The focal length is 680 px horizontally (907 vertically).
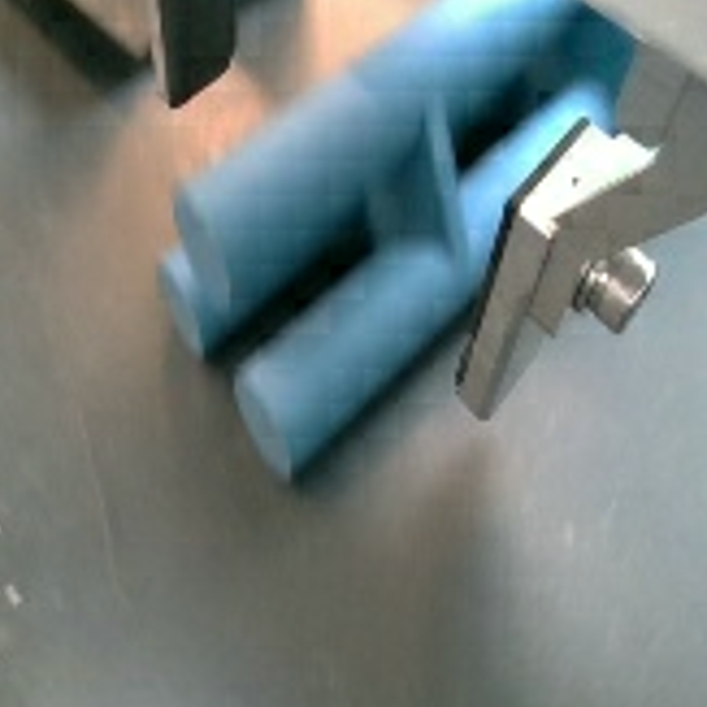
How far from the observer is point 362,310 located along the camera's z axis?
0.143m

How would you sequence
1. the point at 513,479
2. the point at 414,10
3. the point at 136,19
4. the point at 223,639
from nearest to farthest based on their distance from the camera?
the point at 223,639 → the point at 513,479 → the point at 136,19 → the point at 414,10

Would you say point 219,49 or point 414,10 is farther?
point 414,10

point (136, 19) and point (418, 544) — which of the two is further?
point (136, 19)

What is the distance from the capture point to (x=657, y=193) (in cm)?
9.7

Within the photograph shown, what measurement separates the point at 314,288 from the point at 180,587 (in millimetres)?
67

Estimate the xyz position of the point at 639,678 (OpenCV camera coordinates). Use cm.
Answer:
(5.2, 4.5, 13.1)

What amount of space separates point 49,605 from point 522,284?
0.320ft

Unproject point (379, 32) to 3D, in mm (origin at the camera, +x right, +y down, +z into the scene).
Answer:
(9, -83, 233)

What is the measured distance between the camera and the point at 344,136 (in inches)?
5.11

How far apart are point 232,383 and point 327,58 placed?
0.105 meters

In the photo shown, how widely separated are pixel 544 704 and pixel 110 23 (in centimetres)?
17.6

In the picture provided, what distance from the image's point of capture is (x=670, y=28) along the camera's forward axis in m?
0.066

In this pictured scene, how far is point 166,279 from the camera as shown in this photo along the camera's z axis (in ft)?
0.493

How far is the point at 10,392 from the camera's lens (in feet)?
0.489

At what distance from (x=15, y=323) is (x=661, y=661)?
15.0 cm

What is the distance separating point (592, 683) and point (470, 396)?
0.045 m

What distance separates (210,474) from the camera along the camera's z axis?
0.143 m

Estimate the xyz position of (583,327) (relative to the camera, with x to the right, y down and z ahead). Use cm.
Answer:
(5.6, -0.5, 17.4)

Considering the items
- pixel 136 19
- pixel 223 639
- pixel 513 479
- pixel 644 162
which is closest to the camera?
pixel 644 162

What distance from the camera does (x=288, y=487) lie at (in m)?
0.144

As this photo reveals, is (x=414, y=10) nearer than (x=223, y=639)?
No

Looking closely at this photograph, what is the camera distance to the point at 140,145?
0.639 ft
